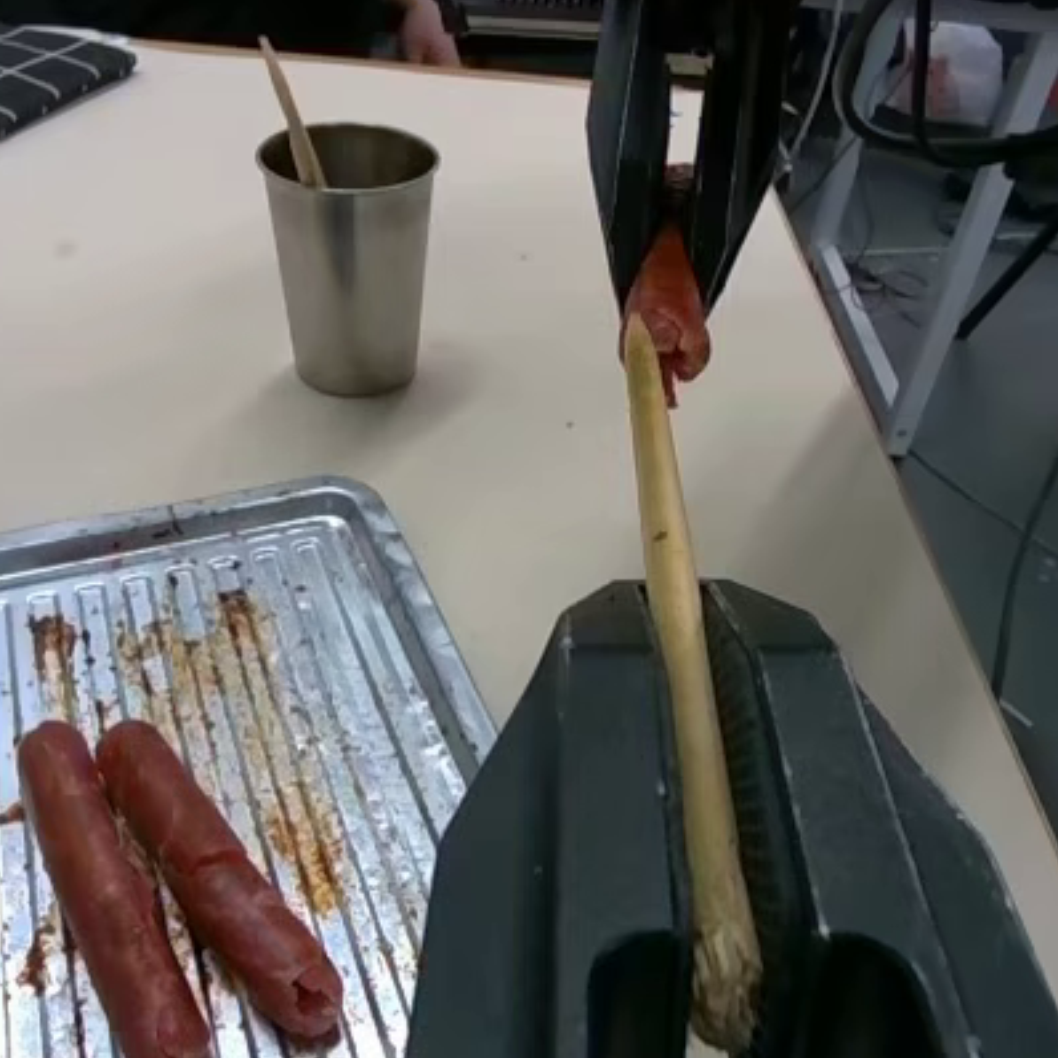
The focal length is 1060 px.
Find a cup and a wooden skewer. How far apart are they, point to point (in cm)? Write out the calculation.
Cup: at (352, 235), depth: about 36.0 cm
Wooden skewer: at (724, 934), depth: about 6.5 cm
Gap across the image: about 15.8 cm
Depth gap = 36.0 - 6.5 = 29.5 cm
Distance = sqrt(gap across the image^2 + depth gap^2) = sqrt(15.8^2 + 29.5^2) = 33.5 cm
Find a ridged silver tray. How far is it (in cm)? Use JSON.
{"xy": [264, 623], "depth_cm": 29.8}
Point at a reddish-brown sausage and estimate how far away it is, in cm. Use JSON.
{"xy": [105, 889], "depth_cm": 22.1}
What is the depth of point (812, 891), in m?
0.060
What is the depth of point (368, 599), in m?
0.311
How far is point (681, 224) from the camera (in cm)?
19.1
